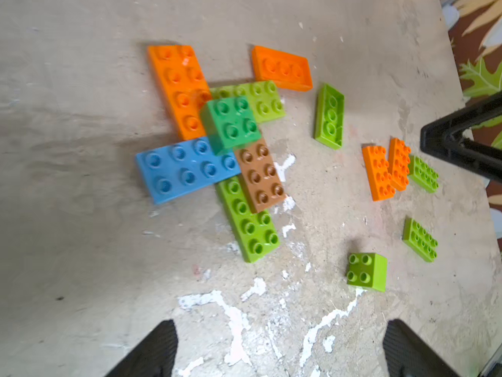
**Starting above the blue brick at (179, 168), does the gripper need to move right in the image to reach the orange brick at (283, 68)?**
Yes.

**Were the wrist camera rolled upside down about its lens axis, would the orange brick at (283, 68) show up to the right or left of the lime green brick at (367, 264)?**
Right.

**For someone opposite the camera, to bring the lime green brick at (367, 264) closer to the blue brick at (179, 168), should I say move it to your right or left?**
Right.

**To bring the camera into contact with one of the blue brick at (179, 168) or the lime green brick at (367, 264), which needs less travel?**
The blue brick.

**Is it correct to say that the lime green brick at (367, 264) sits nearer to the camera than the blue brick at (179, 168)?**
No.

